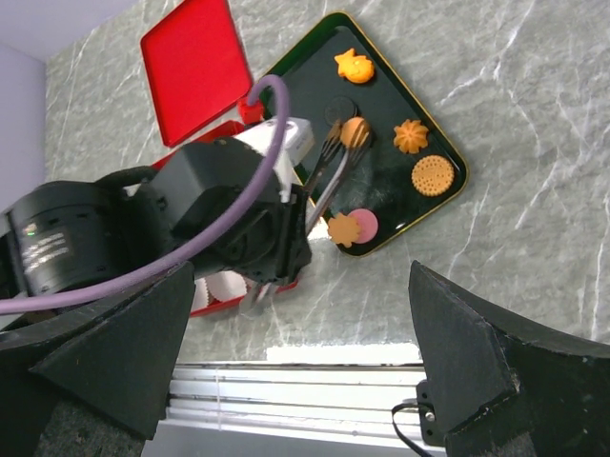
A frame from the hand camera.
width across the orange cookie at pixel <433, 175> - 1.9 inches
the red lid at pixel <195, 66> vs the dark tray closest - The dark tray
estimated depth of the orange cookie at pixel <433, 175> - 17.3 inches
